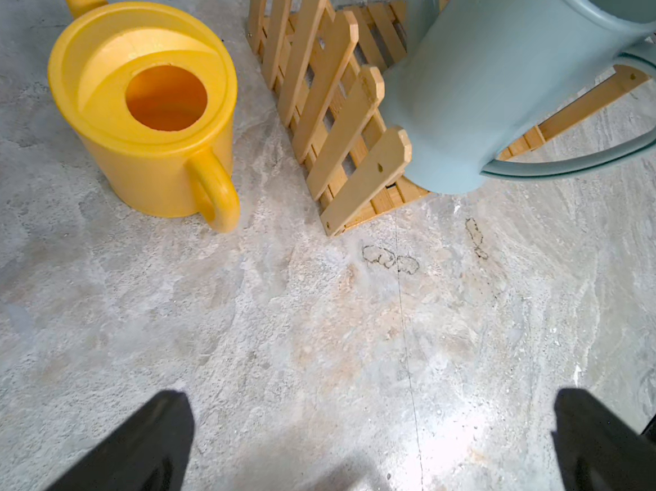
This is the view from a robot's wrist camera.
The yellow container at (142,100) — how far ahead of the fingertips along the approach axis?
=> Approximately 16.2 cm.
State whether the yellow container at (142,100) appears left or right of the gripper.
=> My answer: left.
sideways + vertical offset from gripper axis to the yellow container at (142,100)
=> Move the gripper 13.6 cm to the left and 3.3 cm up.
